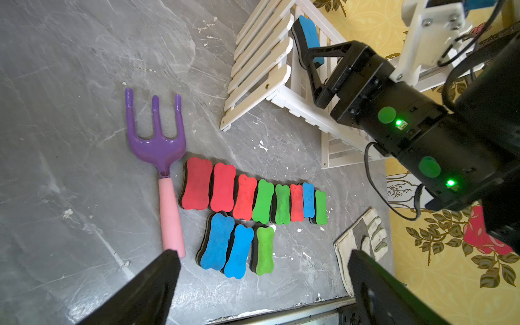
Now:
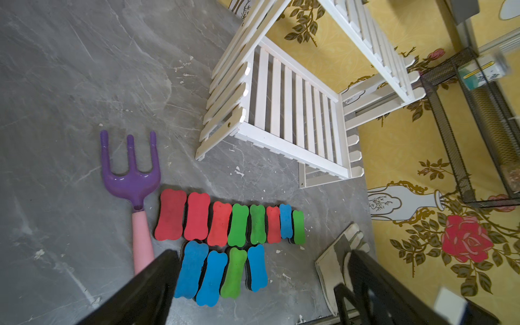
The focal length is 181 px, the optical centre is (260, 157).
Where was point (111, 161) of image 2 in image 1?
[136, 123]
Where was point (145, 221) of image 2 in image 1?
[172, 188]
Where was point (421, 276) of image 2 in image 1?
[437, 265]
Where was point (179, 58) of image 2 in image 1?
[202, 17]
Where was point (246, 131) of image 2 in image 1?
[285, 95]
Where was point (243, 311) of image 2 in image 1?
[265, 285]
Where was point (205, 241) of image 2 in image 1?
[230, 214]
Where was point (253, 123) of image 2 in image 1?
[289, 87]
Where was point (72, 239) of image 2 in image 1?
[100, 201]
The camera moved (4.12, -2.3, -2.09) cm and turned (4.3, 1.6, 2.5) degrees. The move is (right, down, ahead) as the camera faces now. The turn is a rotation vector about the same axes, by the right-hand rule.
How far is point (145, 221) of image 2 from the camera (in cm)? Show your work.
Match in image 1: (172, 188)
Lens distortion: small
Corrected for the turn = (172, 188) rotated by (-4.3, -1.6, -2.5) degrees = (166, 207)
Shift in x = 166 - 145 = 21 px
Pixels from centre = 166 - 260 = -94 px
Depth = (focal length × move right - pixels from centre × move ahead) / shift = (181 × 4.12 - (-94) × (-2.09)) / 21 = (745.72 - 196.46) / 21 = 549.26 / 21 = 26.2 cm
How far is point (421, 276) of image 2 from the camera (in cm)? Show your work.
Match in image 1: (437, 265)
Lens distortion: small, but non-square pixels can throw off triangulation
Estimated depth ≈ 60.3 cm
